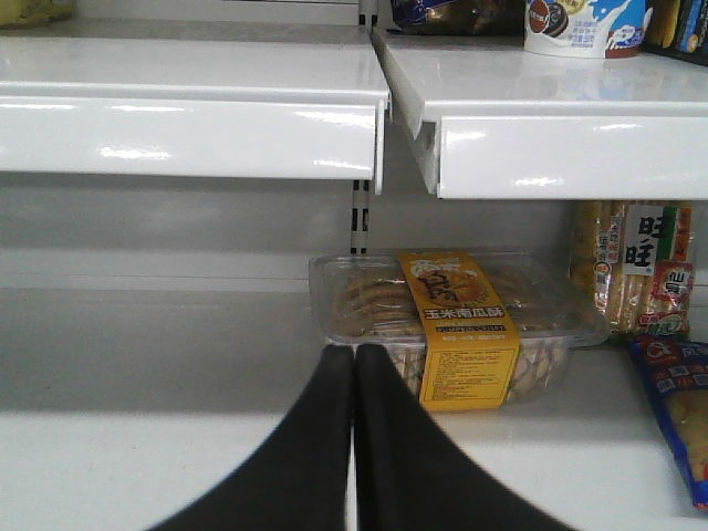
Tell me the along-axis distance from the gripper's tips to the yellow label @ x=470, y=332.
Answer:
approximately 26.6 cm
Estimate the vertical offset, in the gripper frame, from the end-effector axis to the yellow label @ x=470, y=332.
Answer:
down: 14.2 cm
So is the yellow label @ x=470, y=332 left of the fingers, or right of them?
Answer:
right
